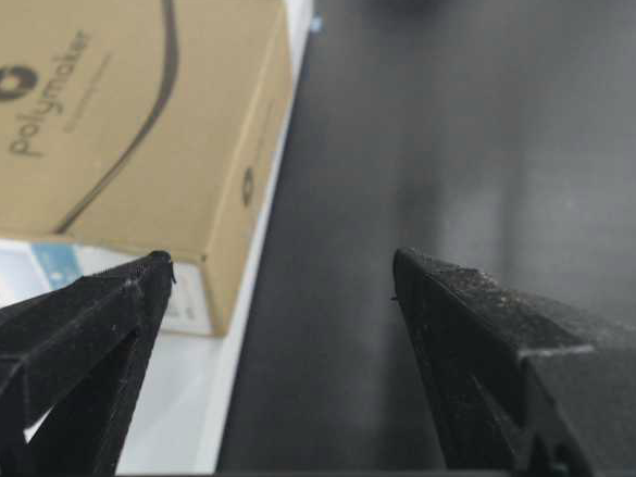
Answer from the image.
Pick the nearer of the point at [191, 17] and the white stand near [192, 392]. white stand near [192, 392]
